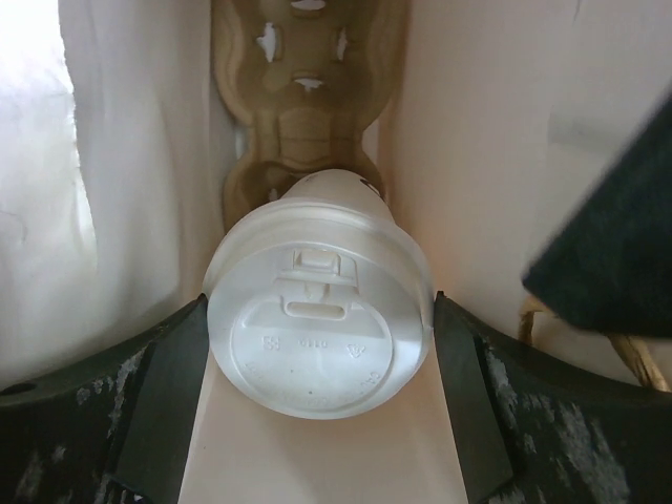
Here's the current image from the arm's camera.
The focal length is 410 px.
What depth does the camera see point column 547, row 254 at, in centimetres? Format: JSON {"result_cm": 6.2}
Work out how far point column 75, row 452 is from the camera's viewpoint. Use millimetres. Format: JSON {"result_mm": 70}
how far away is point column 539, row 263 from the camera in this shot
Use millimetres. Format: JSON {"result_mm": 64}
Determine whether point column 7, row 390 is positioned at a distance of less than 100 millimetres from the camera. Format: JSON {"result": true}
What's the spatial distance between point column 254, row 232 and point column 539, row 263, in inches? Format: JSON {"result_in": 3.8}
